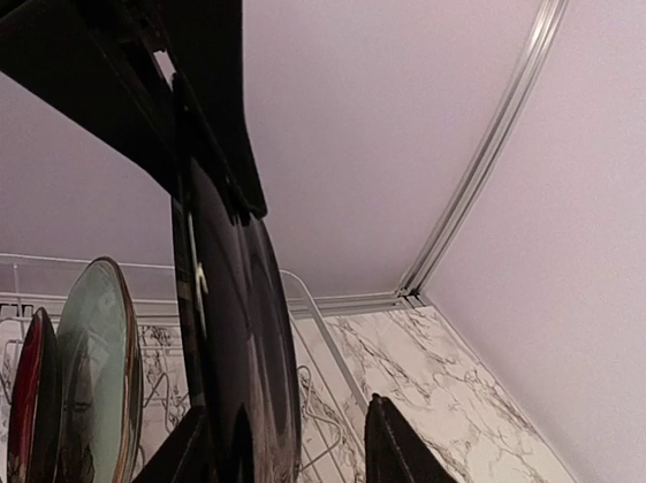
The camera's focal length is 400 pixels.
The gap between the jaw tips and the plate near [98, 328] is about 7.0 in.
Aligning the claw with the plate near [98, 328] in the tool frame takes 4.6 in to the left and 2.9 in down.
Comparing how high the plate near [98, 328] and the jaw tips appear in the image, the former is higher.
